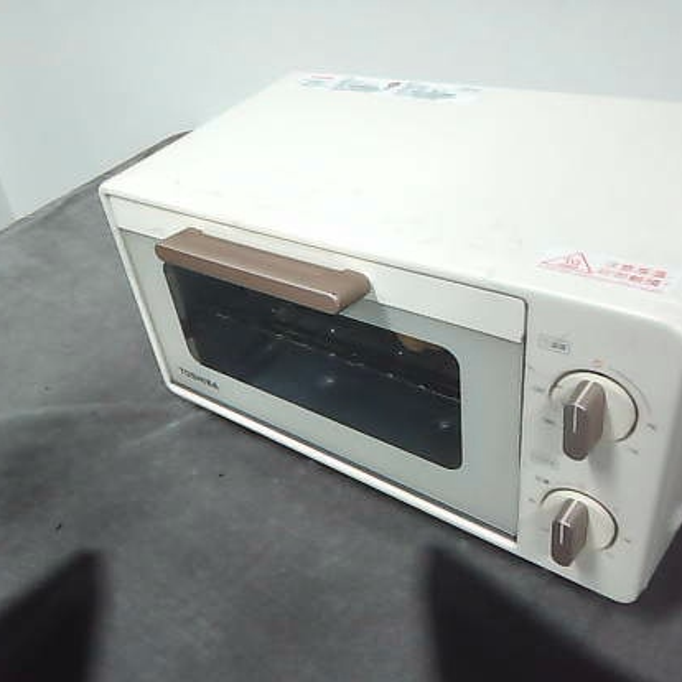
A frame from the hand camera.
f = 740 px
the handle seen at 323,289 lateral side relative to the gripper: right
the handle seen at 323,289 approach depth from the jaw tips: 0.254 m
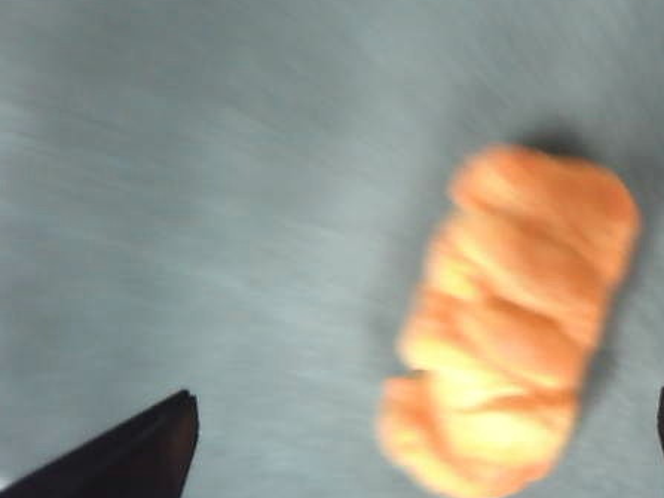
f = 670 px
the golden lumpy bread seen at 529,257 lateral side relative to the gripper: right
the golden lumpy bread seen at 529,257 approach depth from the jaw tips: 0.081 m
